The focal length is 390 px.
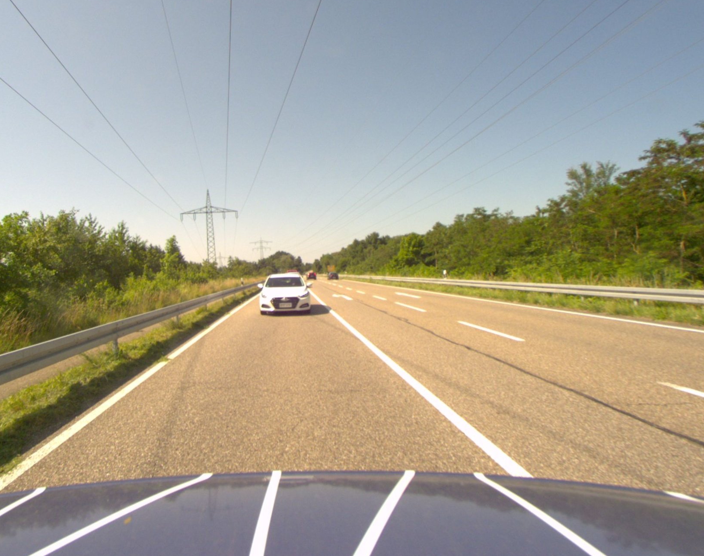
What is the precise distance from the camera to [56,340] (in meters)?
9.30

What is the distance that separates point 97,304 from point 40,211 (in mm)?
23159

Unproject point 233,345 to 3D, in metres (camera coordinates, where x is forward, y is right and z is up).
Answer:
(8.71, -2.78, -1.57)

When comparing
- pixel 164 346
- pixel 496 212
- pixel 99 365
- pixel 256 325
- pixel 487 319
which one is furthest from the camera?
pixel 496 212

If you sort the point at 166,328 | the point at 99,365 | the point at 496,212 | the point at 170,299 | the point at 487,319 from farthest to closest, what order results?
the point at 496,212 → the point at 170,299 → the point at 487,319 → the point at 166,328 → the point at 99,365

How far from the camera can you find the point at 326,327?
37.3 feet

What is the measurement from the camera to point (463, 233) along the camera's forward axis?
150 ft

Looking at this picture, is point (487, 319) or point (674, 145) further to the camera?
point (674, 145)

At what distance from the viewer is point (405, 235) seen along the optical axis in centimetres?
5591

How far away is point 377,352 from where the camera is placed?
7.99 m

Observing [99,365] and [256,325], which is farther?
[256,325]

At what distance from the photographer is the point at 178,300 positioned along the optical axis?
21266mm

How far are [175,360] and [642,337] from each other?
981 cm

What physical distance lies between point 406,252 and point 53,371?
51.3 meters

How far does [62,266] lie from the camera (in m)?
14.9

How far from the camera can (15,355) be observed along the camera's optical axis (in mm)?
7631

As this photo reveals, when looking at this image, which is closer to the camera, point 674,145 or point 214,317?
point 214,317

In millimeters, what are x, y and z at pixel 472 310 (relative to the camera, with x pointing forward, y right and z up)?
(15542, 4174, -1189)

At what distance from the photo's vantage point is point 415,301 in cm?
1953

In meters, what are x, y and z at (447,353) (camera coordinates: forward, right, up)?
(7.95, 1.70, -1.43)

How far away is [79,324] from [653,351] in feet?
45.2

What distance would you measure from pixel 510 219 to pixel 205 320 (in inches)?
1352

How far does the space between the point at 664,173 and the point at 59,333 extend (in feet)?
92.9
